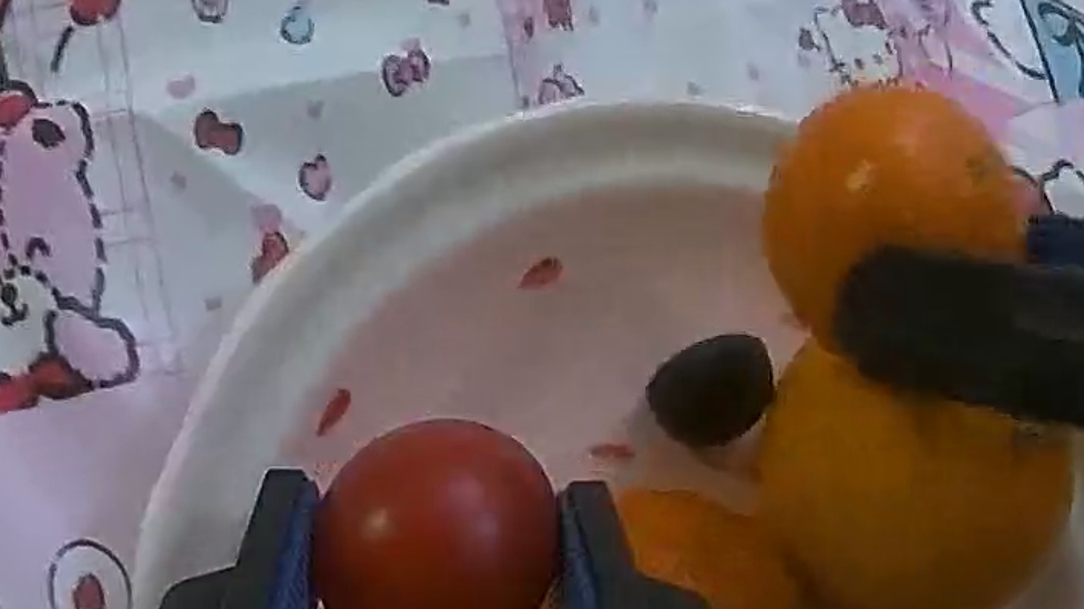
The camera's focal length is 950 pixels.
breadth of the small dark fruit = 2.4 centimeters
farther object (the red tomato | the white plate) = the white plate
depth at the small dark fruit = 16.3 centimeters
